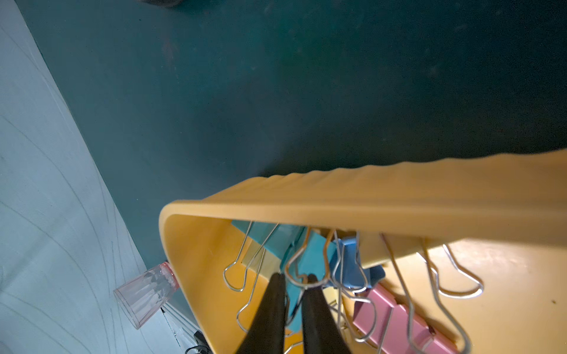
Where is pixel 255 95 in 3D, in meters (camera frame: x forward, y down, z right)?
(0.136, -0.050, -0.022)

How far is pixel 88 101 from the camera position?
1.061ft

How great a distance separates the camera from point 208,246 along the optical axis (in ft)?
0.49

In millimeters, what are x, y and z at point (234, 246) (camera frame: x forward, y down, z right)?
(165, 56, -44)

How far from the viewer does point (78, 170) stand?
16.61 inches

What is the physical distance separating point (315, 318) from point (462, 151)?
0.285 feet

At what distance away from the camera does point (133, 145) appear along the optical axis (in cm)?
28.1

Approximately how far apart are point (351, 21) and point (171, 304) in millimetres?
620

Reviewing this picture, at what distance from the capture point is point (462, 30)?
7.3cm

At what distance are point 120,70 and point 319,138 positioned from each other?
0.832ft

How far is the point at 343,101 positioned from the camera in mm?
105

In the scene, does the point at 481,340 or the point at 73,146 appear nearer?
the point at 481,340

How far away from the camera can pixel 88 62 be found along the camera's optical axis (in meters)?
0.27

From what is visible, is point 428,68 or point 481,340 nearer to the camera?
point 428,68

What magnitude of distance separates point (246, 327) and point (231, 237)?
69 mm

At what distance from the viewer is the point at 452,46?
0.250ft

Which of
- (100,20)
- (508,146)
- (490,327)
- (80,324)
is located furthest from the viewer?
(80,324)

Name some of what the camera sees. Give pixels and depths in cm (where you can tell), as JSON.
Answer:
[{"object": "binder clips", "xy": [309, 256]}, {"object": "storage box", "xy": [383, 208], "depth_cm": 4.3}]
